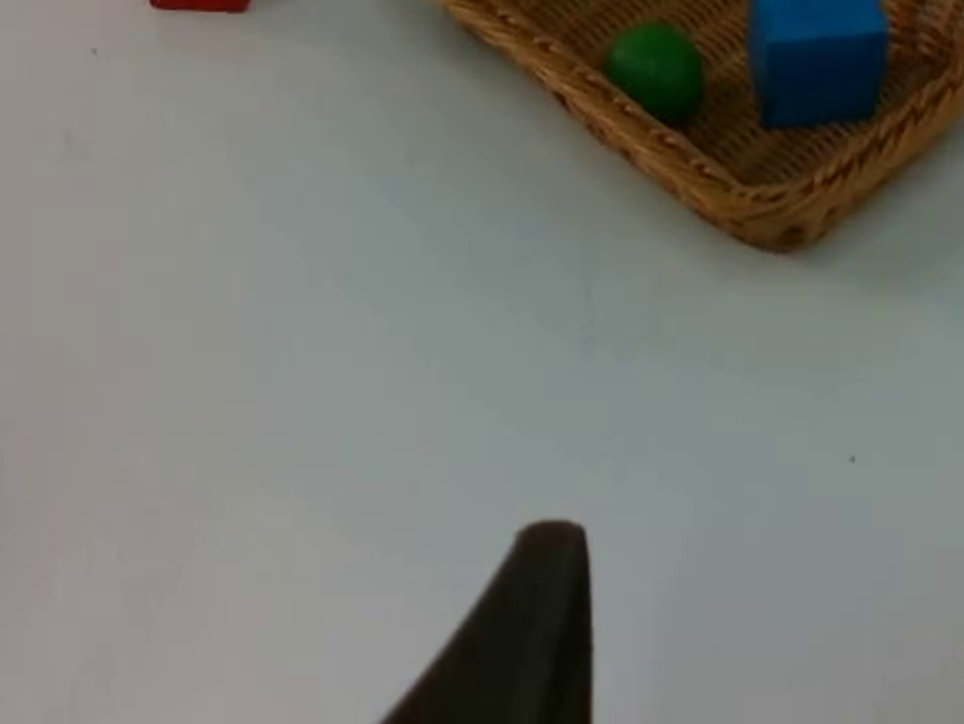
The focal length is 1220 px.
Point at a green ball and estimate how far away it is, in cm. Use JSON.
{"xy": [652, 63], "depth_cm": 51.9}
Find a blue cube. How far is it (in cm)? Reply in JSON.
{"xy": [817, 27], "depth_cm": 50.1}
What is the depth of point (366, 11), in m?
0.626
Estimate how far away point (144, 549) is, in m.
0.441
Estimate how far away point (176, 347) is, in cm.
49.7
